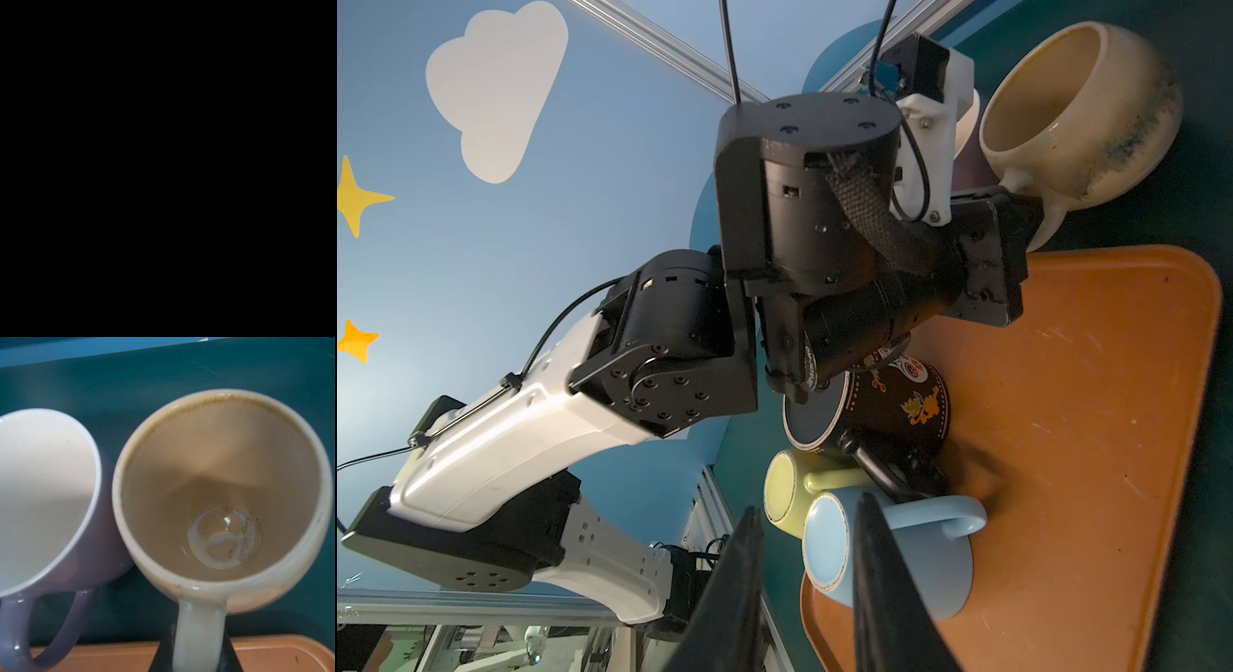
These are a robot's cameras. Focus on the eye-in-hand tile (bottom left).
fingertips to the lilac ceramic mug at pixel <100, 539> along approach axis: 13 mm
sideways and up-down end effector shift to the lilac ceramic mug at pixel <100, 539>: left by 44 mm / up by 39 mm
